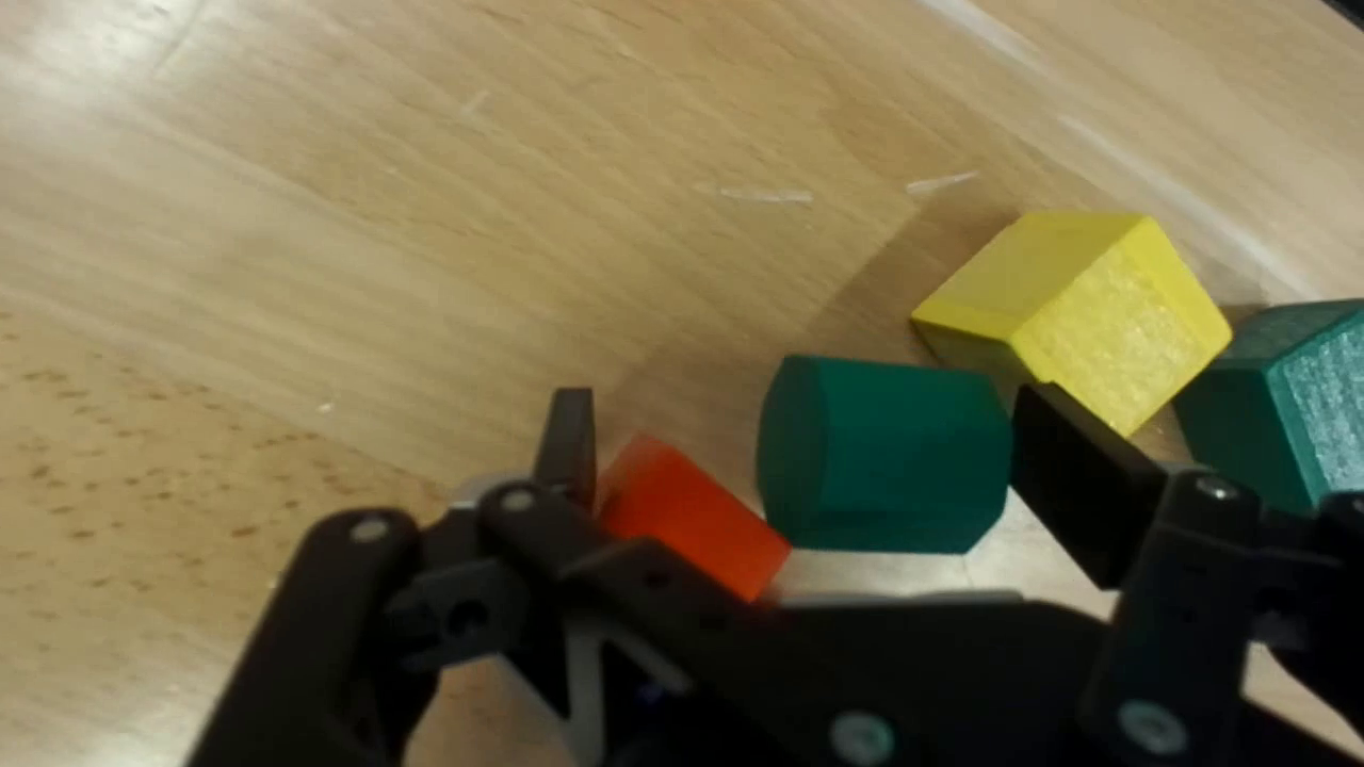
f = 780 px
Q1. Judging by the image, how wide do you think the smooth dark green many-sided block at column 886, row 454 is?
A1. 50mm

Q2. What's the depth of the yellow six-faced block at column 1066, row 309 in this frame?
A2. 152mm

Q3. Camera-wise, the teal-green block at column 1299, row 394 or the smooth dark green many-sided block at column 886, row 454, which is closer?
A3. the smooth dark green many-sided block

